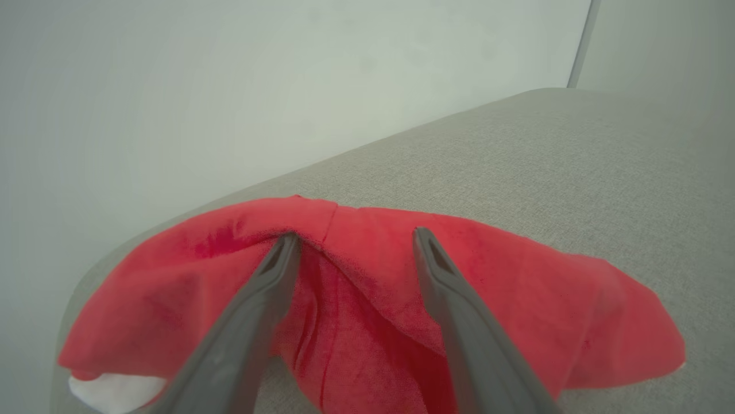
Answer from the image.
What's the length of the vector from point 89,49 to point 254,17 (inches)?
Roughly 6.5 in in a straight line.
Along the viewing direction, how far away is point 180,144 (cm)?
33.5 cm from the camera.
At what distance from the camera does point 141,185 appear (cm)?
Roughly 33.1 cm from the viewpoint.
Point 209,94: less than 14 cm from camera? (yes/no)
No.
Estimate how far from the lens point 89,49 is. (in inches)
It's roughly 9.8 in from the lens.
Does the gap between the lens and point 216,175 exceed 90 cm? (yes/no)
No.
